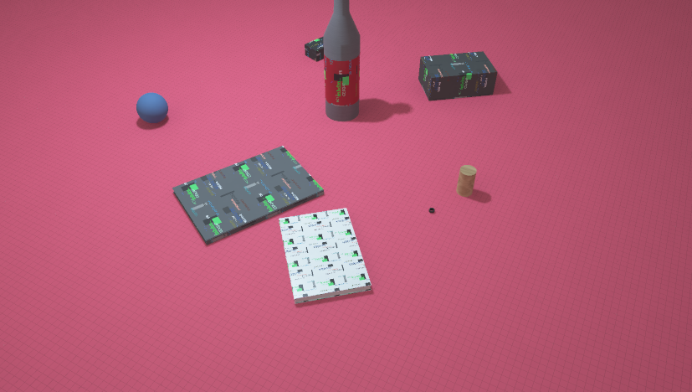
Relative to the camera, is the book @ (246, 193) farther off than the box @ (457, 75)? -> No
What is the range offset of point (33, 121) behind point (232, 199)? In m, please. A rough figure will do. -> 0.20 m
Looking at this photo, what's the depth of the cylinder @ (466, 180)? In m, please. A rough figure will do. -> 1.05 m
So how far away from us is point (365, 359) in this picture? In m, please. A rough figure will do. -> 0.82 m
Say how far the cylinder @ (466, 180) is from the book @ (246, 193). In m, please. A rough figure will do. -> 0.41 m
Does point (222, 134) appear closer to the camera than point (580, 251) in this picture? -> No
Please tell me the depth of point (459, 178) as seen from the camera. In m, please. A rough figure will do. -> 1.06 m
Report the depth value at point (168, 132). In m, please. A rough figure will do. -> 1.23 m
